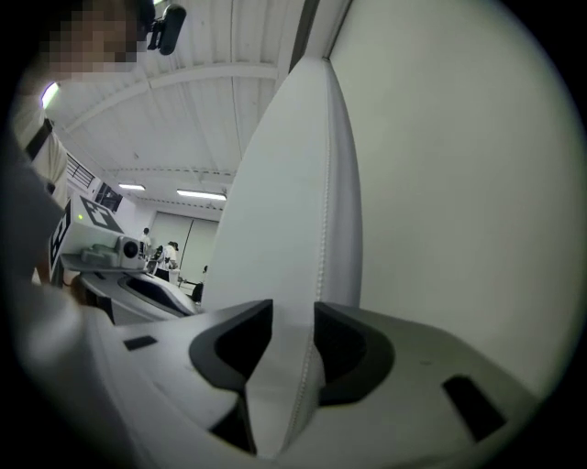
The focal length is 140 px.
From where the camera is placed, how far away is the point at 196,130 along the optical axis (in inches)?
56.02

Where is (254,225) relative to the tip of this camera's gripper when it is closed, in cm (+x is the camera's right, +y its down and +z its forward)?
(-2.9, -5.9, 1.6)

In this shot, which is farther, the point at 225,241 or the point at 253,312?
the point at 225,241

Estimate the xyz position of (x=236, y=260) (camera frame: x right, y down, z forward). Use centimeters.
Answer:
(-5.0, 2.4, 11.3)

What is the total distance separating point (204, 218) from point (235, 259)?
4.74 meters

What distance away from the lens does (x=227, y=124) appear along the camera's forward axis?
54.09 inches

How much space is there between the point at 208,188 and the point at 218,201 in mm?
868

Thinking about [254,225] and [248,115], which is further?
[248,115]

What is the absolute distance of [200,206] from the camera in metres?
3.88

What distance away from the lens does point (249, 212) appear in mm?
127

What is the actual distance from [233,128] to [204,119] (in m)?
0.42

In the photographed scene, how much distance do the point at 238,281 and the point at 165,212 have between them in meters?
5.69

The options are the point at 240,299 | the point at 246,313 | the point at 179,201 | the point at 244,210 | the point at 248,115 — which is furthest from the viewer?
the point at 179,201

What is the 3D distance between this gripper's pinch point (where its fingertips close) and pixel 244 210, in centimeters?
8.8

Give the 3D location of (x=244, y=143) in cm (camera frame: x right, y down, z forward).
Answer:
(-68.9, -124.9, 167.3)

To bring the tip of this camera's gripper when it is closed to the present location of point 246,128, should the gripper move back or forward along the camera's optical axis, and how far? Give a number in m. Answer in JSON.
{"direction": "forward", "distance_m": 1.344}

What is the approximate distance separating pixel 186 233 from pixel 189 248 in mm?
536

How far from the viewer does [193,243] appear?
12.385 ft

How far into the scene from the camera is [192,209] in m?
3.89

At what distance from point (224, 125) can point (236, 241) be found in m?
2.06

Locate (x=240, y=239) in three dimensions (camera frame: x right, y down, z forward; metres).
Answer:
(-0.047, 0.006, 0.118)

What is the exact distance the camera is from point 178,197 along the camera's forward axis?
131.62 inches

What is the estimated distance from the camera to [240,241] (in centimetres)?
11.8

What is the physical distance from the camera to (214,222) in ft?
13.32

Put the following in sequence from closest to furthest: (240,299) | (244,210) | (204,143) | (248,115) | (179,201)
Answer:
(240,299)
(244,210)
(248,115)
(204,143)
(179,201)

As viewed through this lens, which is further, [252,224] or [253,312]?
[252,224]
